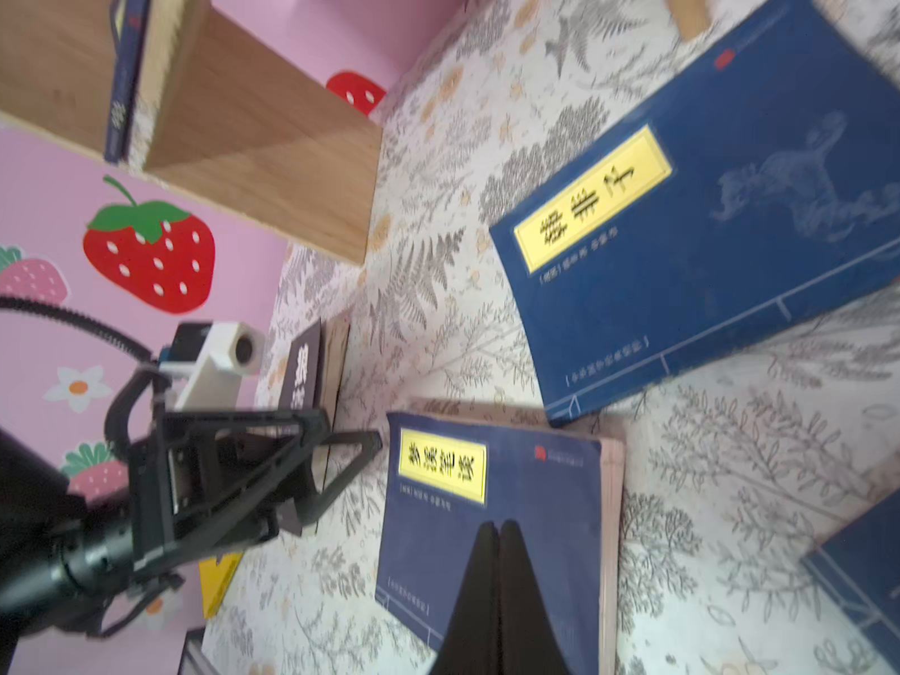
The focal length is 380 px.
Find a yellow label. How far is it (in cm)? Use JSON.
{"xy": [636, 167], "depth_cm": 20.3}
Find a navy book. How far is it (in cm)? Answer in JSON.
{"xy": [778, 186], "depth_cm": 15.8}
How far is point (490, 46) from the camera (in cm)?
37.4
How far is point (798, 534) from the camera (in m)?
0.134
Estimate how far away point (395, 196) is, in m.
0.443
